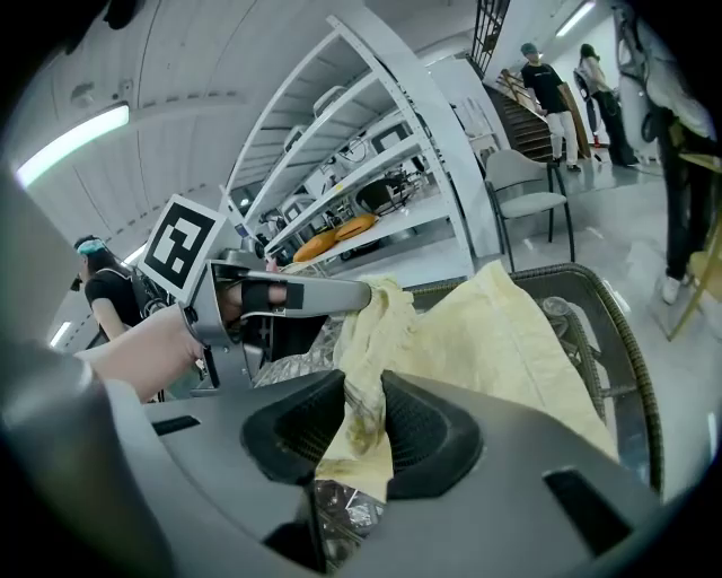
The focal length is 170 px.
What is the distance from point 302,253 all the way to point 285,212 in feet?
1.790

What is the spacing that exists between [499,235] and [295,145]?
5.356 ft

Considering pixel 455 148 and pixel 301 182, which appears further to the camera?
pixel 301 182

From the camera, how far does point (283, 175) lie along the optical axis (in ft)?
3.797

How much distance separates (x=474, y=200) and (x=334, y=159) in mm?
1354

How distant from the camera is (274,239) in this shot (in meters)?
1.550

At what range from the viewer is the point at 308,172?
1.489 meters

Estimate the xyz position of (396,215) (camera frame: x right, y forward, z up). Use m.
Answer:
(0.272, 1.252, 0.603)

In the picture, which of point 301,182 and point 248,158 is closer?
point 248,158

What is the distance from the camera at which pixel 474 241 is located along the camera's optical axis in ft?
4.029

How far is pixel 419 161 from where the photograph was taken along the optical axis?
3.893 feet

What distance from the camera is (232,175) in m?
1.255

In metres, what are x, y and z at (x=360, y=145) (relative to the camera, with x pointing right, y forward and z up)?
(-0.012, 1.292, 1.363)

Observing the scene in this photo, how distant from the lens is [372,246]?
210.5 centimetres

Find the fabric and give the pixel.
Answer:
[496,339]

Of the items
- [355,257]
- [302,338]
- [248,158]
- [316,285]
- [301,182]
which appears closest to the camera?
[316,285]

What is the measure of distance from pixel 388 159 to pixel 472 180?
0.677 metres

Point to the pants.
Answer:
(361, 435)

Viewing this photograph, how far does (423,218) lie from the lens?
0.937 m
